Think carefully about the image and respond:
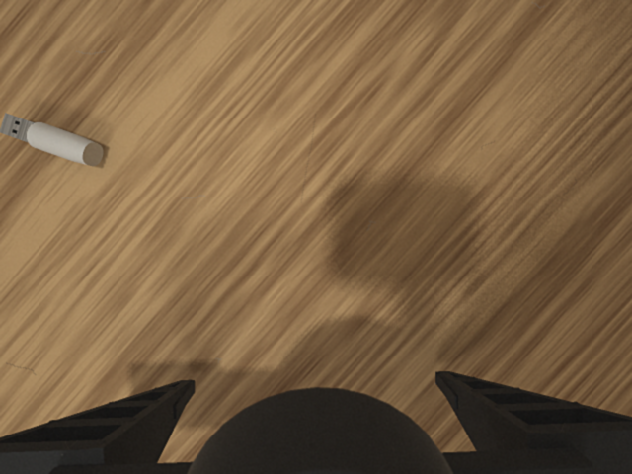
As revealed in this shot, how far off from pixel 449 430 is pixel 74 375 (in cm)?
16.8

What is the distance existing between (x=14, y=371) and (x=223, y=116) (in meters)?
0.143

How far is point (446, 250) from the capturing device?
134mm

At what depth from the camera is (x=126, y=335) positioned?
0.437 feet

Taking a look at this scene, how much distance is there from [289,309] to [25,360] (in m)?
0.117

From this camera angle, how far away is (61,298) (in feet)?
0.433

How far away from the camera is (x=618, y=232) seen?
0.442ft

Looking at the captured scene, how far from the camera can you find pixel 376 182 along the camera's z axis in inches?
5.19

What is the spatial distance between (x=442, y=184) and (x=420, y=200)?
1.2 cm

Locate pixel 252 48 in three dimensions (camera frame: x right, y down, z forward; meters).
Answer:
(-0.027, -0.079, 0.128)

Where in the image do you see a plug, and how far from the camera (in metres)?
[52, 140], 0.117 metres

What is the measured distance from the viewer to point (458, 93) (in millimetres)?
131

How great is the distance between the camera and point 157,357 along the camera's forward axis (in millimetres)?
134

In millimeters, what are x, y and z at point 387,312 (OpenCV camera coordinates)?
(32, 33, 135)

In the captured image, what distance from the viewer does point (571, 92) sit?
131 millimetres
